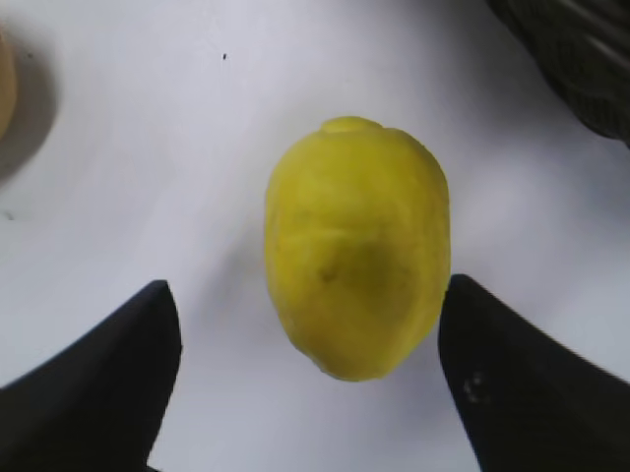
**Question:** depth from camera for the small oval yellow lemon @ [356, 246]
I need it in inches. No need to be exact.
**Answer:** 5 inches

**Question:** Test item: indicate whether the small oval yellow lemon @ [356, 246] is located left or right of the gripper.
**Answer:** right

